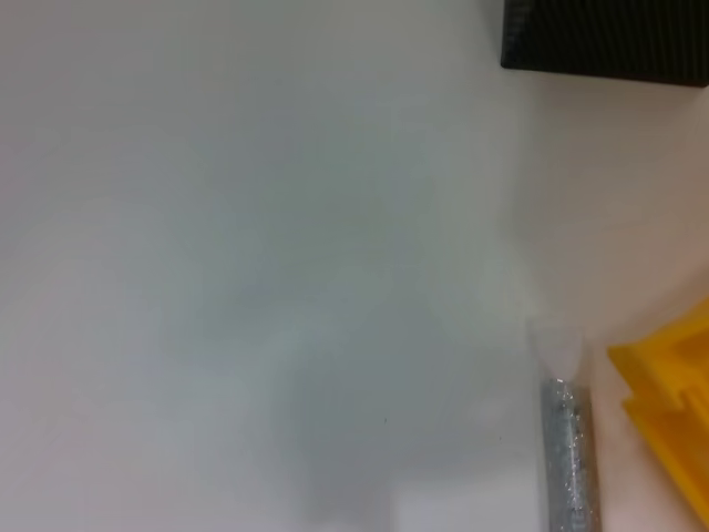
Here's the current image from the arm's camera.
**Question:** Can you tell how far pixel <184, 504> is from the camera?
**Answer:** 7.9 in.

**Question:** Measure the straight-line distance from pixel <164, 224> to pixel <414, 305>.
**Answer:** 3.3 in.

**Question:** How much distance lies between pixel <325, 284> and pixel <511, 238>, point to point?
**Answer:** 2.4 in.

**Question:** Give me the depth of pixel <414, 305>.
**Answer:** 8.4 in.

